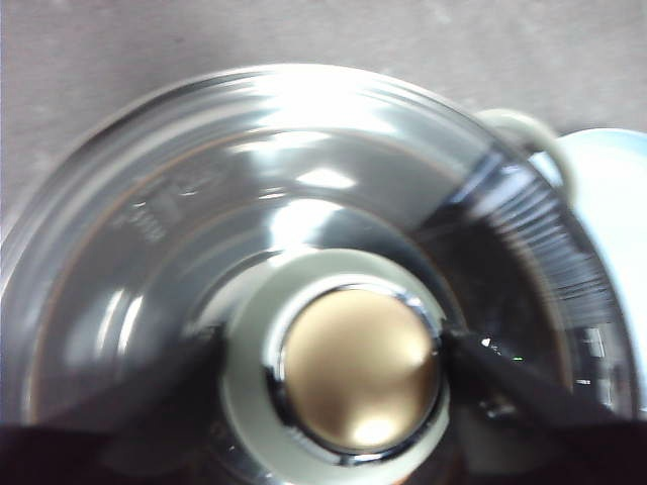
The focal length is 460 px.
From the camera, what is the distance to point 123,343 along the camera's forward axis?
0.188m

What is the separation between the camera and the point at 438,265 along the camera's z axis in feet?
0.723

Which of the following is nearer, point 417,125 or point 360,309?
point 360,309

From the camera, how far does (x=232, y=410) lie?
4.78 inches

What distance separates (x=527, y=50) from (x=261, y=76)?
0.966 feet

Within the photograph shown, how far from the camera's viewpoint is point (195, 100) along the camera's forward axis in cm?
18.1

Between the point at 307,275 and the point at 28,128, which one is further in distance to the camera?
the point at 28,128

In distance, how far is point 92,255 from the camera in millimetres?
177

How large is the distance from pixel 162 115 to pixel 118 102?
0.582ft

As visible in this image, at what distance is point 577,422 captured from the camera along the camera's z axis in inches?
3.01

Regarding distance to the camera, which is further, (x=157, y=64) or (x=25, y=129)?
(x=157, y=64)

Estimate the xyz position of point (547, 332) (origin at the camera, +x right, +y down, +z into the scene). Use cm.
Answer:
(9.4, 3.9, 20.1)

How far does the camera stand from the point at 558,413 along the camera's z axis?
81 millimetres

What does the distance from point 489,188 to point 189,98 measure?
0.429 ft

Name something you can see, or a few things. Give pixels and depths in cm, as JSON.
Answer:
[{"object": "knob", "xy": [354, 368], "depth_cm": 11.4}]

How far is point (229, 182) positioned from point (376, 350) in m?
0.109

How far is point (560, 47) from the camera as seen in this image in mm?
392

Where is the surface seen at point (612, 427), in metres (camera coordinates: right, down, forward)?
(0.039, 0.026, 0.063)
